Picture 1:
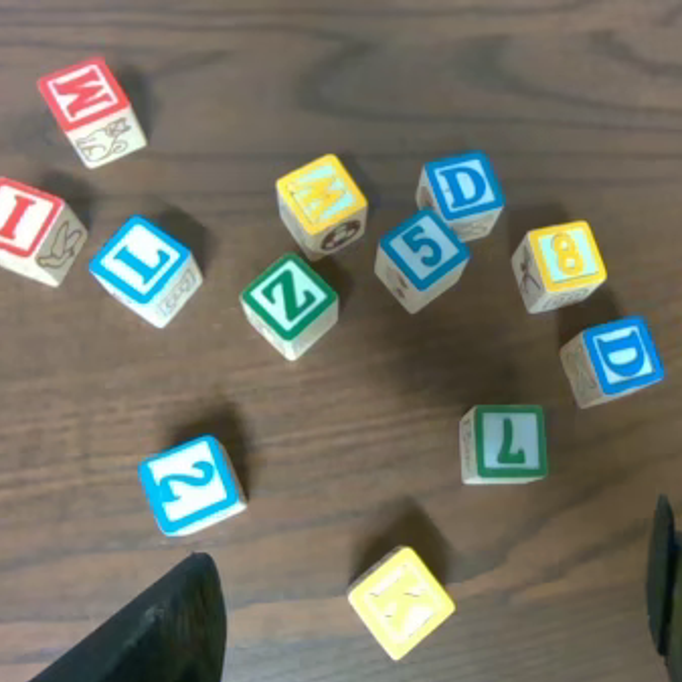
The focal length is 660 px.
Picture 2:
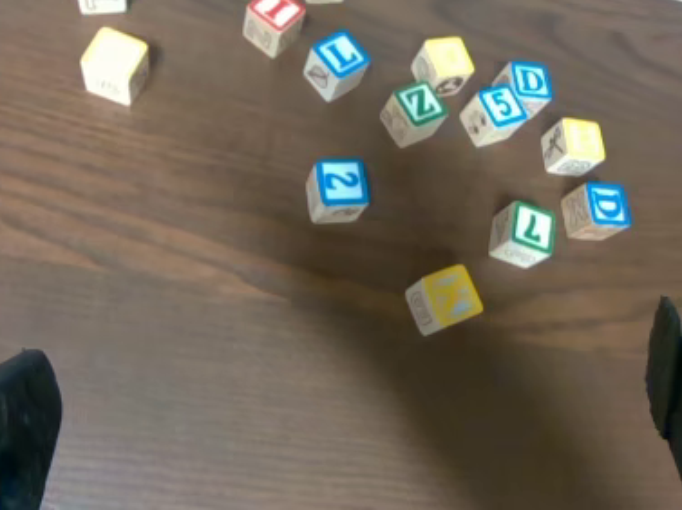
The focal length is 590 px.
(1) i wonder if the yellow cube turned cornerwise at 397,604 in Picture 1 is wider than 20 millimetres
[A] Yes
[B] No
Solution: [A]
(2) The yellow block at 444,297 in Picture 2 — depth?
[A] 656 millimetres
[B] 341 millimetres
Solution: [B]
